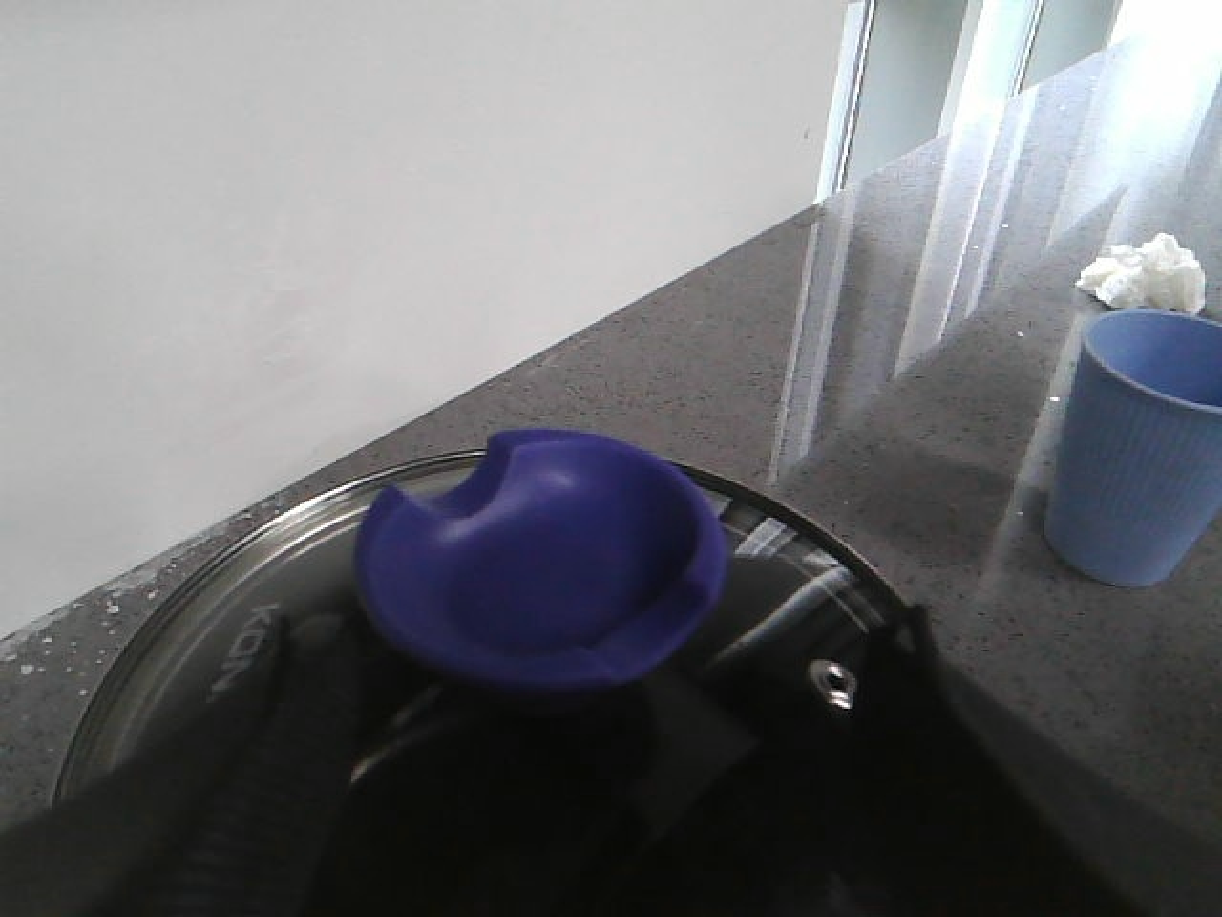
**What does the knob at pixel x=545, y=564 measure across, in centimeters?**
6.3cm

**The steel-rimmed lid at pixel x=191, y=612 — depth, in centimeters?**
21.6cm

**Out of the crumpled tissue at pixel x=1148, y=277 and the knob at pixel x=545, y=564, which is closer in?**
the knob

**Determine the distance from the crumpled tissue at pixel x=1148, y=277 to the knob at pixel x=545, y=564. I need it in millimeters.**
591mm

